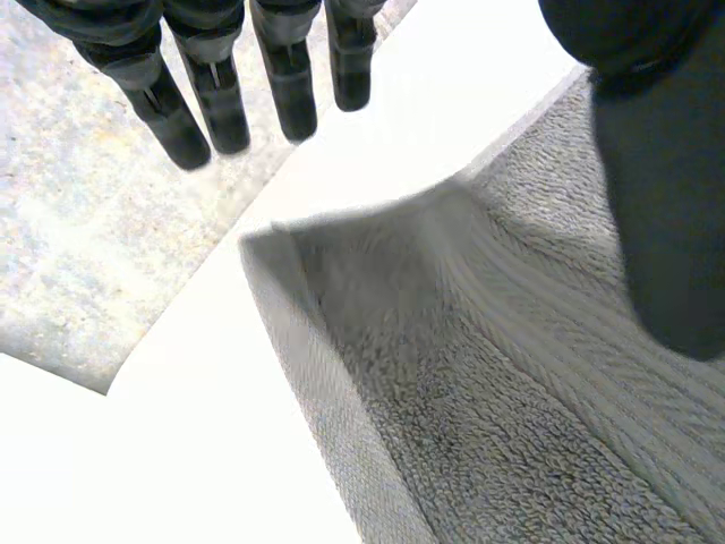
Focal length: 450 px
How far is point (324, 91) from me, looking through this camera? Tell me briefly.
From where the picture was taken, point (324, 91) is about 0.536 metres away.
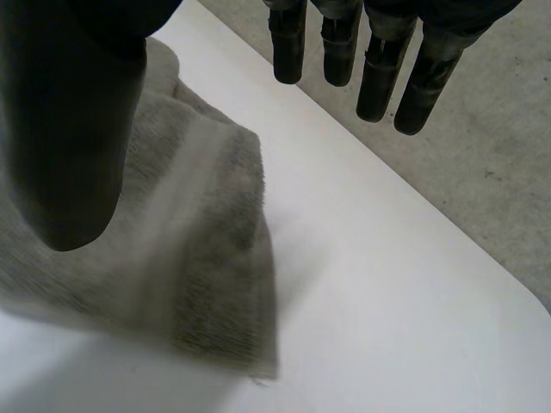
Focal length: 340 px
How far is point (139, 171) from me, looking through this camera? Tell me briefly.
From where the picture was taken, point (139, 171) is about 0.262 metres away.
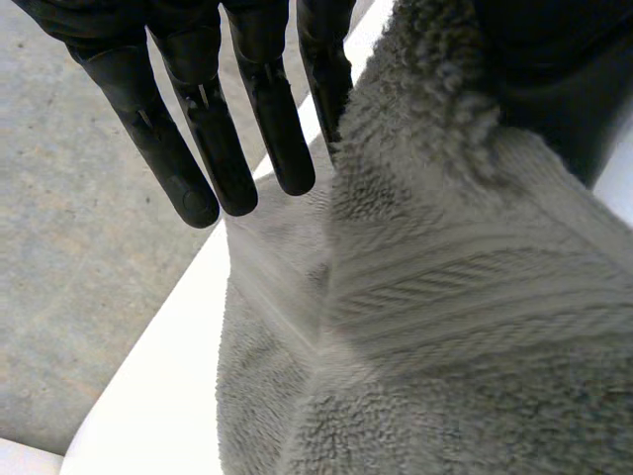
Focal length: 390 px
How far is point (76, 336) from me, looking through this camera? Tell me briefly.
From where the picture was taken, point (76, 336) is about 0.531 metres away.
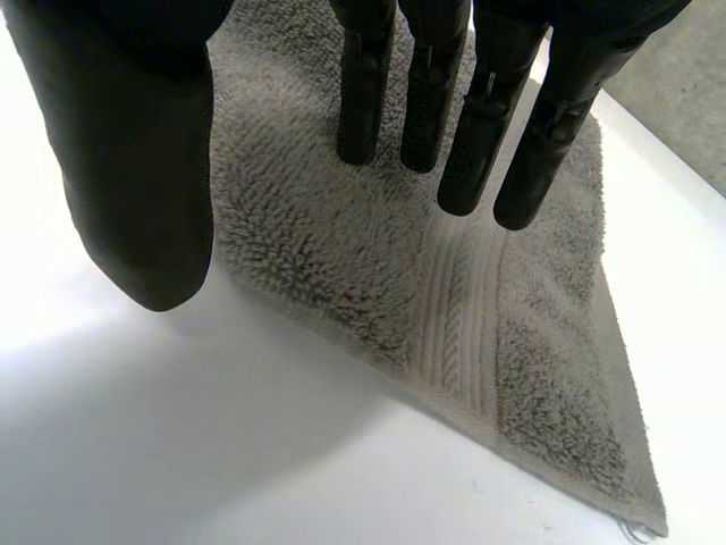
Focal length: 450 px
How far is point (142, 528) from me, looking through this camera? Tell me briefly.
From where the picture was taken, point (142, 528) is about 0.089 metres away.
